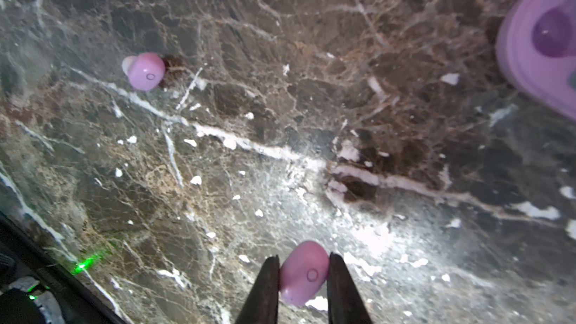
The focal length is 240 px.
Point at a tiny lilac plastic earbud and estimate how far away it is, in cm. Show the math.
Position in the image: (142, 67)
Opposite edges: (128, 78), (162, 60)
Size in the image = √((162 - 128)² + (78 - 60)²) = 38 px
Physical size ≈ 2.0 cm
Depth = focal length × physical size / size in the image = 240 × 2.0 / 38 = 12.6 cm
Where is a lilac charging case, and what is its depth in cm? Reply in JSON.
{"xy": [570, 34], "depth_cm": 7.0}
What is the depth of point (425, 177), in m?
0.107
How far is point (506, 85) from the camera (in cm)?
9.1
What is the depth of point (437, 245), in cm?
11.1
